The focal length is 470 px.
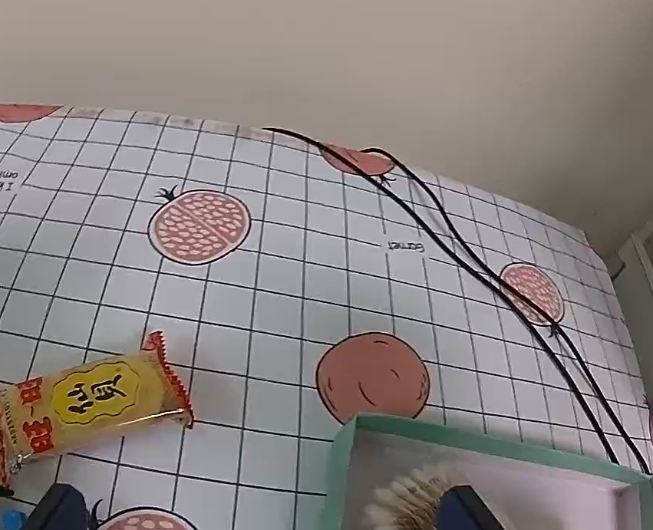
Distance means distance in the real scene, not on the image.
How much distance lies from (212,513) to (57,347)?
0.12 m

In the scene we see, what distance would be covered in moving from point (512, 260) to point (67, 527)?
0.37 m

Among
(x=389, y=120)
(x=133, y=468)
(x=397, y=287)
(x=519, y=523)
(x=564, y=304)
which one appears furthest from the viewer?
(x=389, y=120)

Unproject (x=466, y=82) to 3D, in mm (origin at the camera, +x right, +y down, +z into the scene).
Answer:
(132, -173, 405)

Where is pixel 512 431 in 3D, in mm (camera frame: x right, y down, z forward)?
(123, 100, 274)

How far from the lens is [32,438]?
6.63 inches

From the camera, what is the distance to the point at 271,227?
32.1 cm

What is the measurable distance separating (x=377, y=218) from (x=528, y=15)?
0.796ft

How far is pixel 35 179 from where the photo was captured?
0.30 meters

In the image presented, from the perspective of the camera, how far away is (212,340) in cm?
25.4

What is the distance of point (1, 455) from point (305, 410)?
0.524 ft

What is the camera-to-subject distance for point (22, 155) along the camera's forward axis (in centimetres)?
30.8

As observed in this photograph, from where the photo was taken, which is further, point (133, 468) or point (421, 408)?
point (421, 408)

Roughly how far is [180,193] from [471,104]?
0.917ft

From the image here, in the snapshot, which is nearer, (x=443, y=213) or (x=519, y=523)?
(x=519, y=523)

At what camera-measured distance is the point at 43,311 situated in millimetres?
235

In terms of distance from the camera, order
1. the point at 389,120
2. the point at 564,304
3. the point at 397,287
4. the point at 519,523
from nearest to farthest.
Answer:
the point at 519,523
the point at 397,287
the point at 564,304
the point at 389,120

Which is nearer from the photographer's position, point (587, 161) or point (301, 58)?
point (301, 58)

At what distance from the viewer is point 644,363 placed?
17.11 inches

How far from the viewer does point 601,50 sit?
14.30 inches

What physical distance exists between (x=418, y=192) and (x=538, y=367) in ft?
0.56

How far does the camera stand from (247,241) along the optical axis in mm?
308

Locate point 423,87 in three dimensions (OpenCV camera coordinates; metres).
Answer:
(0.092, -0.166, 0.410)
